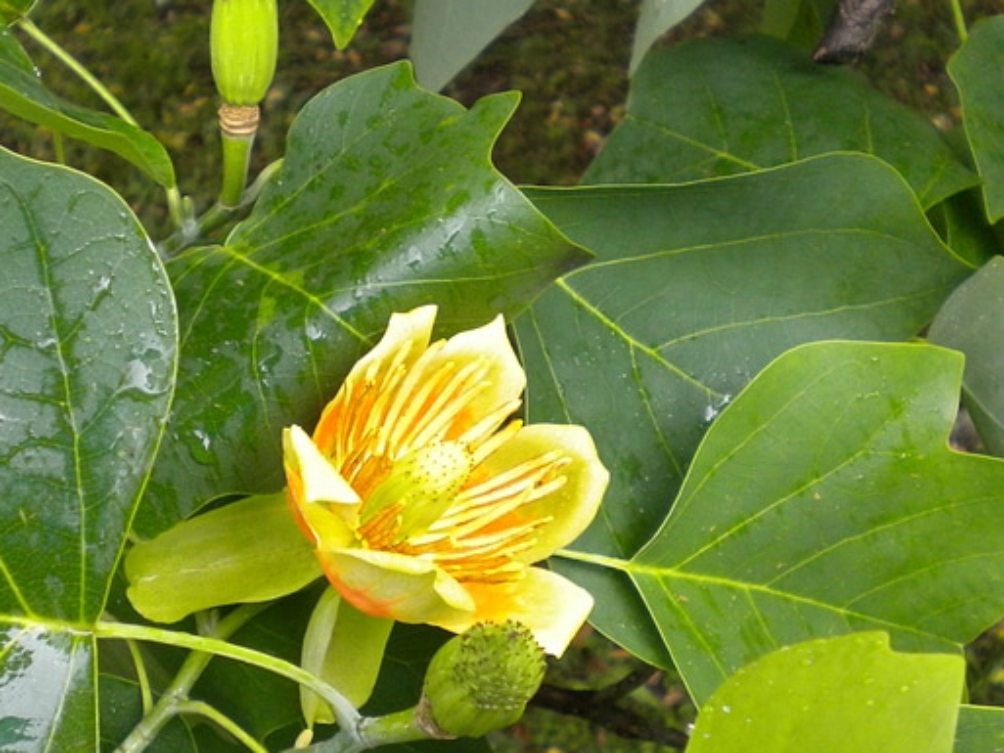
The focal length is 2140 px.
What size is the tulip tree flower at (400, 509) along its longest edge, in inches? 3.2 in.
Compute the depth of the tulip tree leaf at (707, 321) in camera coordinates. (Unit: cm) 43.2 cm.
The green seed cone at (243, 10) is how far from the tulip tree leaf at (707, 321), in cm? 11.3 cm.
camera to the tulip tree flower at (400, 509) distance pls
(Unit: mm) 360 mm.
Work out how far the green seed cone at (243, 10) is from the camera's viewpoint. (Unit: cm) 39.6 cm.
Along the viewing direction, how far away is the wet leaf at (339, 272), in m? 0.378 m.
